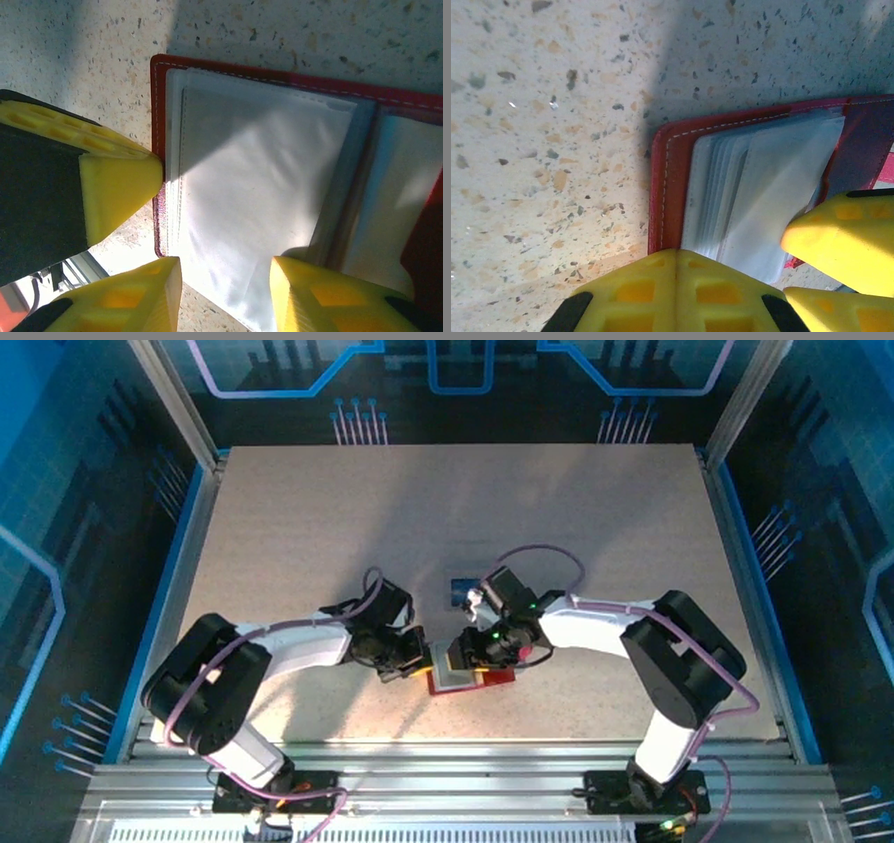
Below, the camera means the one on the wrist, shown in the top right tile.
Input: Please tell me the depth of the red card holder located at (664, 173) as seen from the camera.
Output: From the lens, the red card holder located at (664, 173) is about 0.079 meters away.
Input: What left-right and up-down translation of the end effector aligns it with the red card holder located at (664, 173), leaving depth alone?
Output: Centering the claw on the red card holder located at (664, 173) means moving it 0.004 meters to the left and 0.035 meters up.
